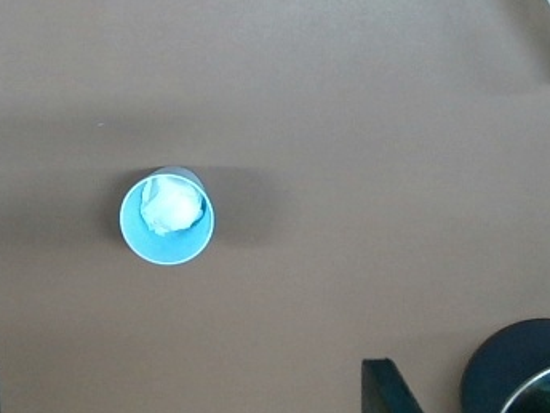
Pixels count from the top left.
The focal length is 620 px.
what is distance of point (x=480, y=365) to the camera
It's roughly 63.4 centimetres from the lens.

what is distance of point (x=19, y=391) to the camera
It's roughly 62.6 centimetres from the lens.

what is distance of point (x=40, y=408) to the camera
It's roughly 63.3 centimetres from the lens.

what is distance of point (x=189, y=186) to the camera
It's roughly 55.0 centimetres from the lens.

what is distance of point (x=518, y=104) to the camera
It's roughly 58.3 centimetres from the lens.

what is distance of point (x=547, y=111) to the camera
It's roughly 58.7 centimetres from the lens.

